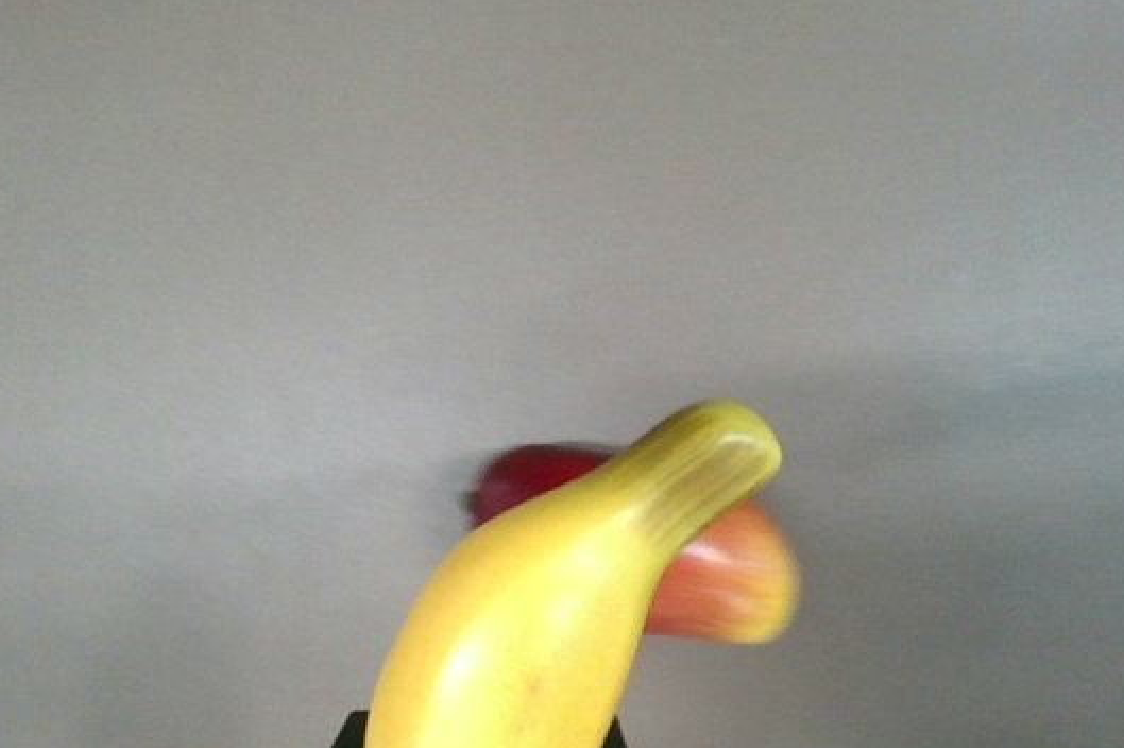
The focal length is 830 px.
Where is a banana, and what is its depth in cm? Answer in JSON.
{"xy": [500, 687], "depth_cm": 12.3}
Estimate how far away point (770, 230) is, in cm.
32.4
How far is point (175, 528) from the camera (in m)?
0.352
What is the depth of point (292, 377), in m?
0.344
